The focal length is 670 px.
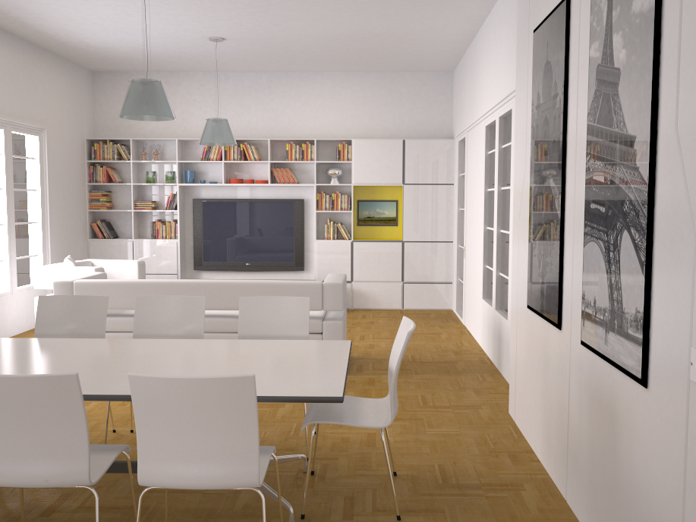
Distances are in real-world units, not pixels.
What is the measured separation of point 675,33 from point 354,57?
707 centimetres

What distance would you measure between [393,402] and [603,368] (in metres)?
1.00

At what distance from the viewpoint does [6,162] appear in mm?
7753

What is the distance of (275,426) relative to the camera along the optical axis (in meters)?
4.73

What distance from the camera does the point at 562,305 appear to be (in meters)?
3.61

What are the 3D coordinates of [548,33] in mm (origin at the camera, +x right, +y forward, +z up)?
(1156, 3850, 1316)

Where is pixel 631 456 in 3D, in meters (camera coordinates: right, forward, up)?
(1.12, 2.63, -0.77)

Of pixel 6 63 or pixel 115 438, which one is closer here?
pixel 115 438

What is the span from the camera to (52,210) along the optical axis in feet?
29.1

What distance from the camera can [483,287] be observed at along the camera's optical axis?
7.23 meters

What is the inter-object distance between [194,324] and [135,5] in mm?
3820

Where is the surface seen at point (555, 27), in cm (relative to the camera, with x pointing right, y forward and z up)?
(115, 369, 129)

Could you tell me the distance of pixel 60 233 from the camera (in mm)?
9079

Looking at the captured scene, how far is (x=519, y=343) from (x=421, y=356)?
90.3 inches

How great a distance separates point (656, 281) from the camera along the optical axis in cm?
240

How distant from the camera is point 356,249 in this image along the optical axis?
9.80m

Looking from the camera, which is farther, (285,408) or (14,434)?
(285,408)

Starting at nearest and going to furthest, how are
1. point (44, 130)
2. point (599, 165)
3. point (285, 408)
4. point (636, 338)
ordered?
point (636, 338), point (599, 165), point (285, 408), point (44, 130)

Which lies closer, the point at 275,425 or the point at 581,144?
the point at 581,144

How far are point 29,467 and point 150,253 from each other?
7557 mm

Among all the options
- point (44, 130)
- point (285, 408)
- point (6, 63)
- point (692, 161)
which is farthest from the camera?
point (44, 130)

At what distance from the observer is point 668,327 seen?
2.31 metres

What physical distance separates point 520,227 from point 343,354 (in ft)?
5.57
